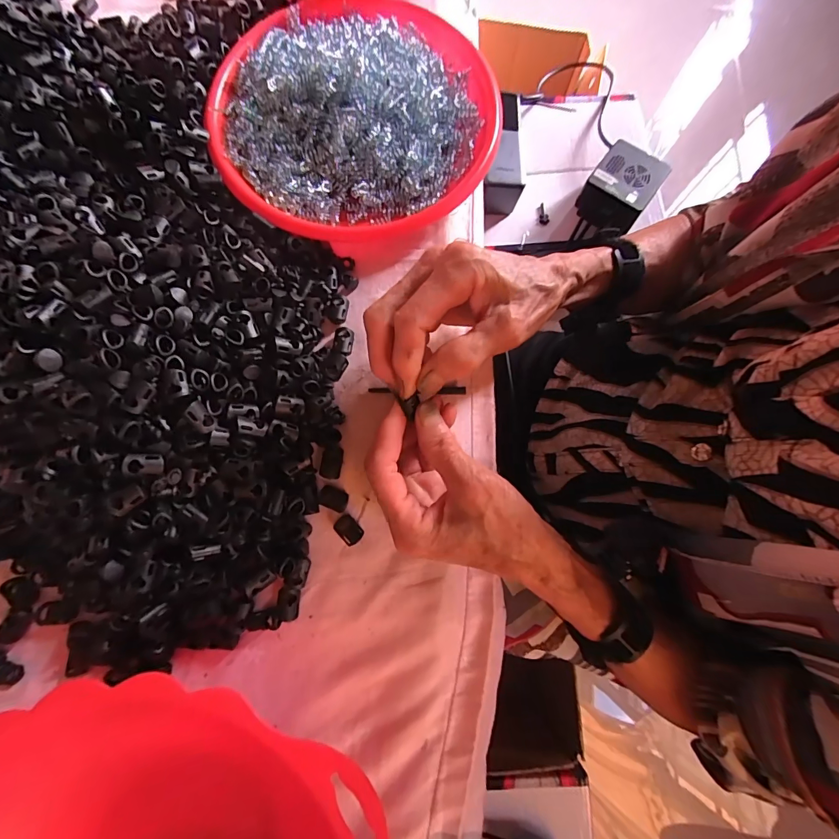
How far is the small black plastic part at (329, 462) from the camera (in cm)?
28.0
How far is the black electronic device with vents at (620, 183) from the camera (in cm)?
48.6
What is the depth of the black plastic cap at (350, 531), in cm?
27.3
